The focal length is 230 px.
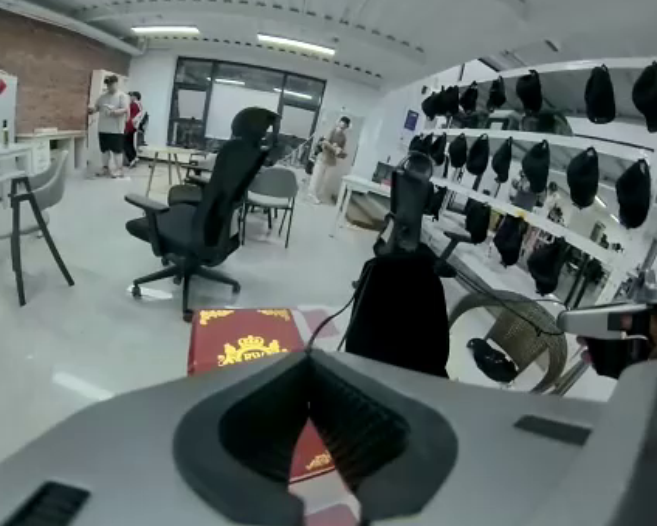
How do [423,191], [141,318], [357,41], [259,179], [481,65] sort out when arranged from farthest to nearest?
[481,65]
[357,41]
[259,179]
[423,191]
[141,318]

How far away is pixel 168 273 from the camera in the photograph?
48.27 inches

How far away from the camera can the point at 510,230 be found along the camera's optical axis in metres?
1.06

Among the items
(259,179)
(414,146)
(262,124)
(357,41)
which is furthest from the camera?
(357,41)

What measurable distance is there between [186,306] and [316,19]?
12.583 ft

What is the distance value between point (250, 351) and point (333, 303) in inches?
55.94

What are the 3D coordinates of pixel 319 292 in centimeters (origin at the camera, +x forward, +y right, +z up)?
(179.5, -6.3, -22.8)

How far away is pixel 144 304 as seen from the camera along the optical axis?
1128 millimetres

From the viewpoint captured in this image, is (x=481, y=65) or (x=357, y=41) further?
(x=481, y=65)

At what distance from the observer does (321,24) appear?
229.6 centimetres

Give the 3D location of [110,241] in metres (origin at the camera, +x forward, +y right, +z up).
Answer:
(1.455, -1.795, 0.137)

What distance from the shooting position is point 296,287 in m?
1.76

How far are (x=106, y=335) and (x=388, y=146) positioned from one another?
5.38 m

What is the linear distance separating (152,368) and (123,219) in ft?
5.90

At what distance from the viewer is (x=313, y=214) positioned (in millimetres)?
3537

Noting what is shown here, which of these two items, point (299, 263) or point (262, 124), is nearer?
point (262, 124)

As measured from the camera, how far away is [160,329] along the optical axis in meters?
1.04

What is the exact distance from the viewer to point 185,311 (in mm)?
1140

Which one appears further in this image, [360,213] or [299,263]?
[360,213]

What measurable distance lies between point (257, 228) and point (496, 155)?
2.27 meters

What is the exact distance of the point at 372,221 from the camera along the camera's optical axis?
12.087 ft

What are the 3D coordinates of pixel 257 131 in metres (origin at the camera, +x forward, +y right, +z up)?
(0.899, -0.304, 0.582)

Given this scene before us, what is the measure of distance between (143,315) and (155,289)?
0.24 meters
